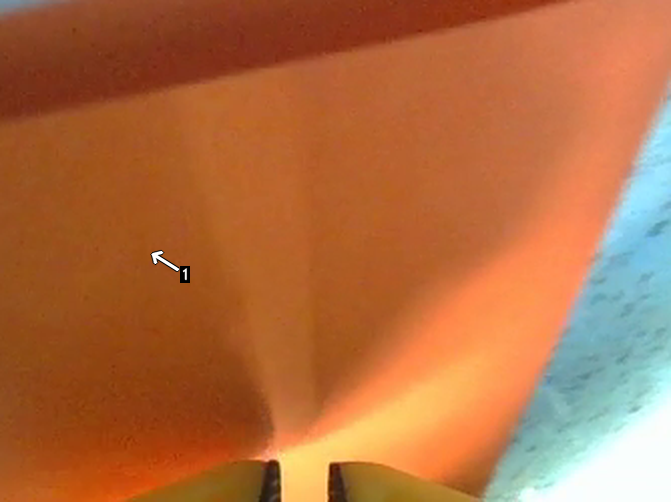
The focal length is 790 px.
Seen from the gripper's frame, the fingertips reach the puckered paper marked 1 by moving 1 cm to the left, 4 cm up and 1 cm back.
